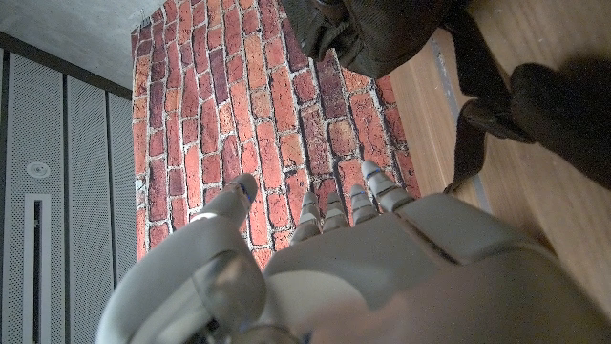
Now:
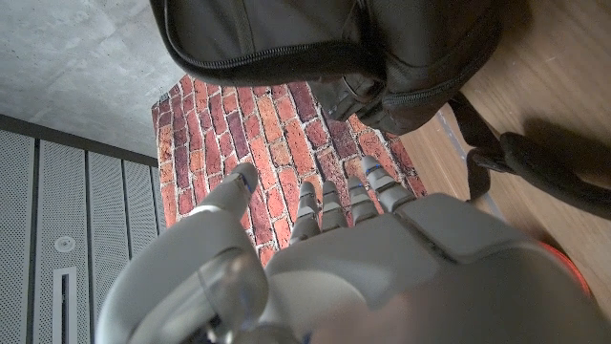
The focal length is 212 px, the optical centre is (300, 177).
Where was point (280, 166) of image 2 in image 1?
[259, 118]
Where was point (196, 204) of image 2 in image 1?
[167, 147]
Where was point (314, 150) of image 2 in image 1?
[299, 105]
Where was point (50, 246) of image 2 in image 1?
[22, 170]
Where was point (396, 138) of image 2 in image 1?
[393, 103]
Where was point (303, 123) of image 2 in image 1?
[291, 73]
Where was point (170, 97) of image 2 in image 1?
[152, 23]
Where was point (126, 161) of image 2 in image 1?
[111, 95]
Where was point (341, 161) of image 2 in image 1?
[326, 122]
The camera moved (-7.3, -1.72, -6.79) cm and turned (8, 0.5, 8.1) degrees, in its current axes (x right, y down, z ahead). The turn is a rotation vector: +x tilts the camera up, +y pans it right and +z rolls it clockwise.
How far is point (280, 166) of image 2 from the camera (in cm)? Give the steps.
Match in image 1: (259, 118)
Lens distortion: small
Corrected for the turn = (259, 118) rotated by (-8, -0.5, -8.1) degrees = (253, 155)
Shift in x = 253 − 280 = -27 px
Pixels from centre = 253 − 300 = -47 px
Depth = (focal length × move right − pixels from centre × move ahead) / shift = (212 × (-7.3) − (-47) × (-6.79)) / (-27) = (-1547.6 − 319.13) / (-27) = -1866.73 / (-27) = 69.1 cm
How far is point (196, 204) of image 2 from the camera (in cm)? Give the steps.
Match in image 1: (167, 147)
Lens distortion: small
Corrected for the turn = (167, 147) rotated by (-8, -0.5, -8.1) degrees = (164, 196)
Shift in x = 164 − 196 = -32 px
Pixels from centre = 164 − 300 = -136 px
Depth = (focal length × move right − pixels from centre × move ahead) / shift = (212 × (-7.3) − (-136) × (-6.79)) / (-32) = (-1547.6 − 923.44) / (-32) = -2471.04 / (-32) = 77.2 cm
